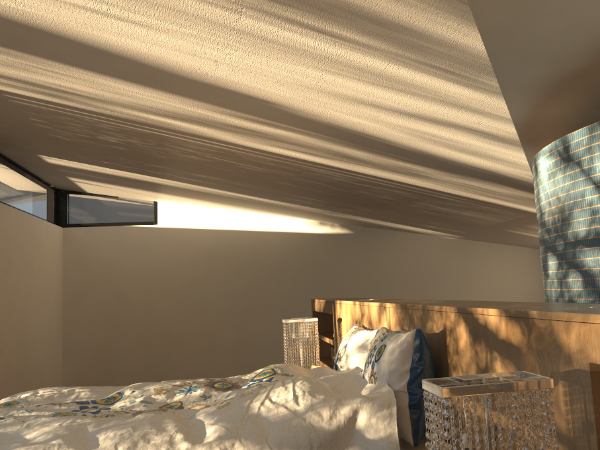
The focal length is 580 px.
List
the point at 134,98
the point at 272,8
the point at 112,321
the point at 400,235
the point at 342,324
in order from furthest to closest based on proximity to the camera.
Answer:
the point at 400,235
the point at 112,321
the point at 342,324
the point at 134,98
the point at 272,8

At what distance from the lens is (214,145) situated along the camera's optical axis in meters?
4.43

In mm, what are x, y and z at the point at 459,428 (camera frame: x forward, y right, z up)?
(1141, 313, -401)

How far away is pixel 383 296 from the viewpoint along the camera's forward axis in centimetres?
771

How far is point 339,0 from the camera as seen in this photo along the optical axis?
83.5 inches

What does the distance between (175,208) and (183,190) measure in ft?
3.48

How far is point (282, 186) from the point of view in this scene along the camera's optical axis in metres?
5.70

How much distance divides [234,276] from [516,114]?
5.04m

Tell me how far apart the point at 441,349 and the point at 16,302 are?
474 cm

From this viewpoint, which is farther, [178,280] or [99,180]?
[178,280]

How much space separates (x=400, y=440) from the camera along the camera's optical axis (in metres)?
2.27

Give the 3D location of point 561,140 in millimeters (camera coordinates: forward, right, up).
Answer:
(2756, 1263, 408)

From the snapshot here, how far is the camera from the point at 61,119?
13.8 ft

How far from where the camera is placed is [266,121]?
145 inches

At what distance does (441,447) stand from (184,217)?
6.64 meters

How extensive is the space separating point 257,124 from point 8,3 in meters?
1.61

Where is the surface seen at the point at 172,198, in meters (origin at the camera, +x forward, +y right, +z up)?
(7.22, -1.55, 0.32)

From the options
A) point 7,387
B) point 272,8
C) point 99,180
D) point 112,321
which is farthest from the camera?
point 112,321

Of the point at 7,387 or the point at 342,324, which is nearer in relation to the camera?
the point at 342,324

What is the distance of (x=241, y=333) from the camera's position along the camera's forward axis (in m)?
7.44

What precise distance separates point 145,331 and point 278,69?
5243 mm

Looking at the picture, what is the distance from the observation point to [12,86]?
3.58 m
